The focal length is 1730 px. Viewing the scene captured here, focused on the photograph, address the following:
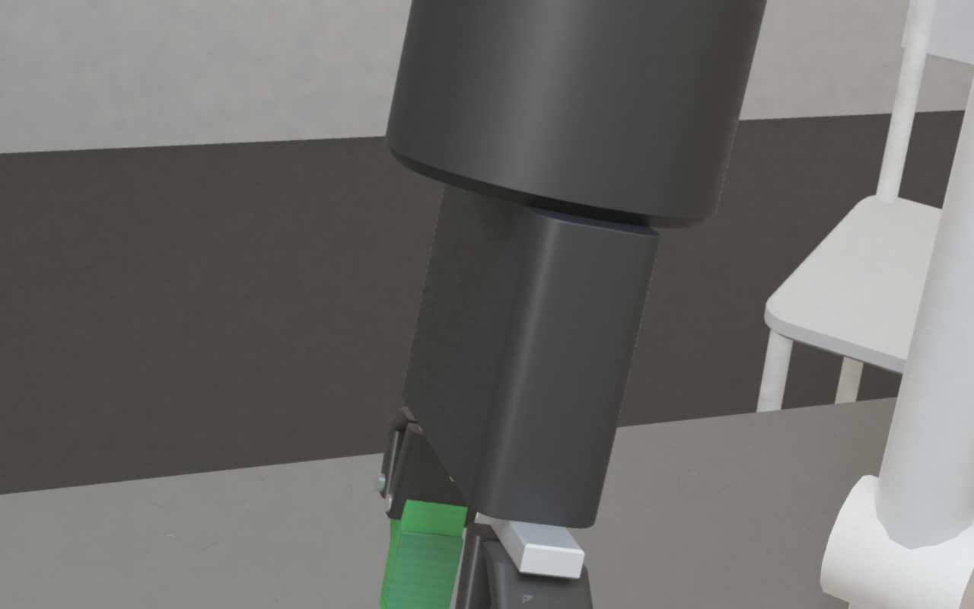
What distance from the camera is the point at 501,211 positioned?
35.6 cm

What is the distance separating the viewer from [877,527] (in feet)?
2.596

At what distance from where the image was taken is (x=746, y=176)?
3501mm

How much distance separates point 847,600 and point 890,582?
3.3cm

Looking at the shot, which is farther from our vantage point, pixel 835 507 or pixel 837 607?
pixel 835 507

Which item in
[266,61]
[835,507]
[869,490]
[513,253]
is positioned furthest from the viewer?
[266,61]

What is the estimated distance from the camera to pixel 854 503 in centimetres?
80.1

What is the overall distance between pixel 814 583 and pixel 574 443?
66.5 centimetres

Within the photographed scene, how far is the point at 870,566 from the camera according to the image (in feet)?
2.593

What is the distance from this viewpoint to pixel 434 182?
337.2 centimetres

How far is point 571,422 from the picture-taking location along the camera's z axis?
0.342 m

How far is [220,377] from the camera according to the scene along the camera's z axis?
8.816 ft

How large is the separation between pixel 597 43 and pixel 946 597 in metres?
0.512

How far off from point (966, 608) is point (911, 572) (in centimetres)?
3.3

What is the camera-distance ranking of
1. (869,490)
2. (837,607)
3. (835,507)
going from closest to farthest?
(869,490)
(837,607)
(835,507)

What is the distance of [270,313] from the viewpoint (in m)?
2.876

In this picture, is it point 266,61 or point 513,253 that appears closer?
point 513,253

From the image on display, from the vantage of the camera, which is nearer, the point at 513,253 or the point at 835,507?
the point at 513,253

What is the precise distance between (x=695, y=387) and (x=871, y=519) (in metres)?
1.977

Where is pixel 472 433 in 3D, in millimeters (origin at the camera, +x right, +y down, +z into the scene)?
(-3, 26, 352)

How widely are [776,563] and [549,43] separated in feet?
2.299

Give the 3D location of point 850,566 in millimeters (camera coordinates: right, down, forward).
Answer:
(167, 120, 795)

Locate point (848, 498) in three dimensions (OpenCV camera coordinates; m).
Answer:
(0.168, 0.090, 0.803)
